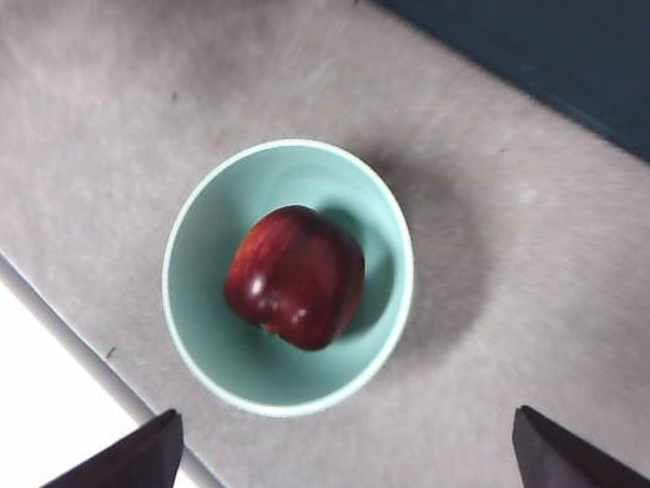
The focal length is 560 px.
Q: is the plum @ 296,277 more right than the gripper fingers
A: No.
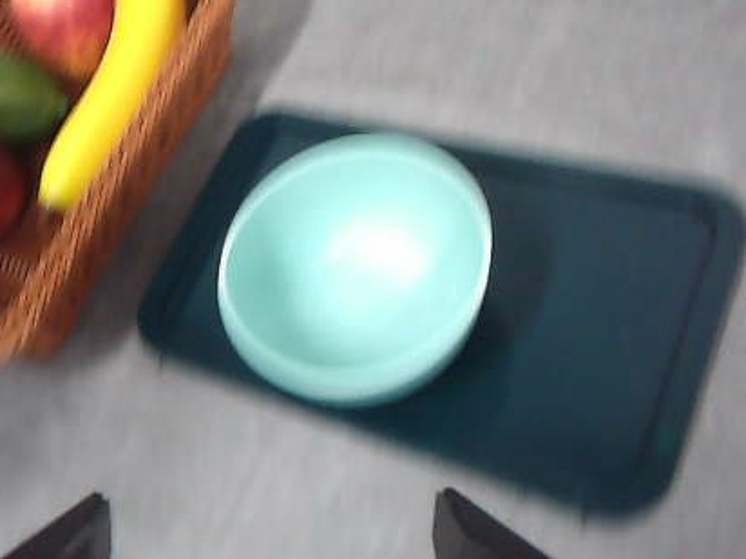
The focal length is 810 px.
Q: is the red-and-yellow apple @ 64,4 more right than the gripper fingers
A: No.
